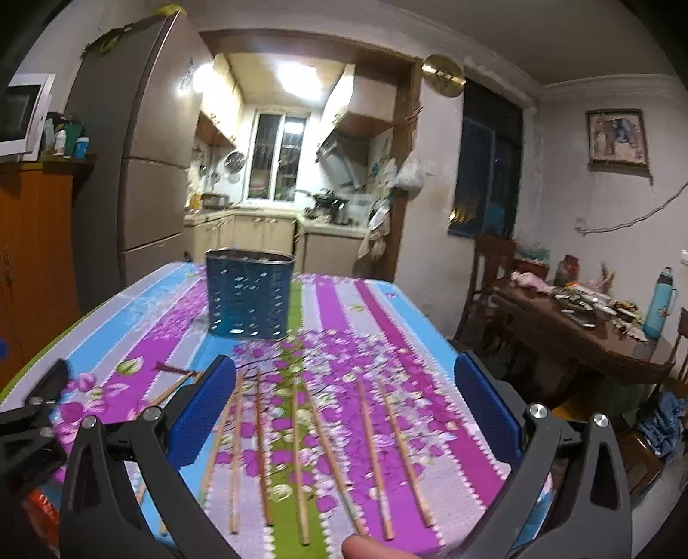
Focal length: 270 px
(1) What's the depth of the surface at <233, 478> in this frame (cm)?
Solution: Somewhere near 18.3 cm.
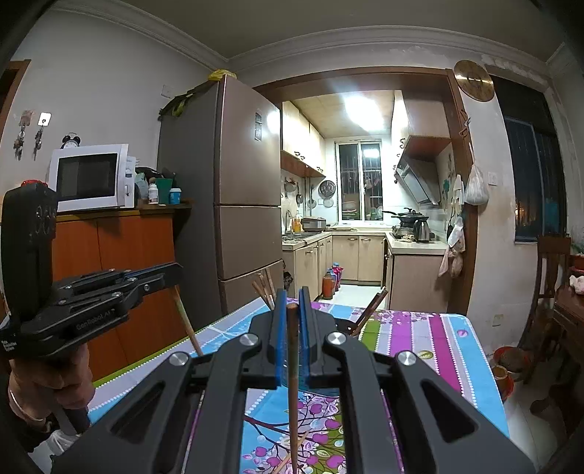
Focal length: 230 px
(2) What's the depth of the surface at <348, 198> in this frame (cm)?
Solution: Somewhere near 362.0 cm.
